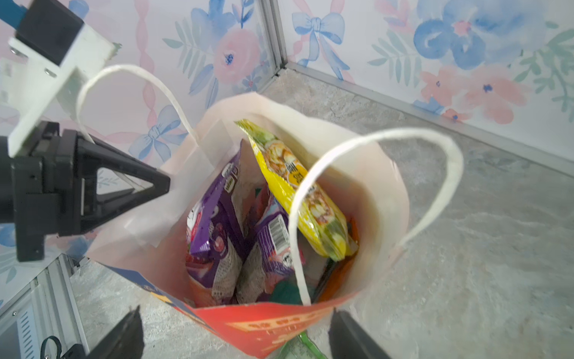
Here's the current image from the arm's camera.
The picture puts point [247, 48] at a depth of 645 mm.
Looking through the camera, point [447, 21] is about 438 mm away.
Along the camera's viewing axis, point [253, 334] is 199 mm out.
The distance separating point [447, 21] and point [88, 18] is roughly 561 mm.
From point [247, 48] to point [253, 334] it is 624 mm.
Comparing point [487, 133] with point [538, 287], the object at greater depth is point [487, 133].
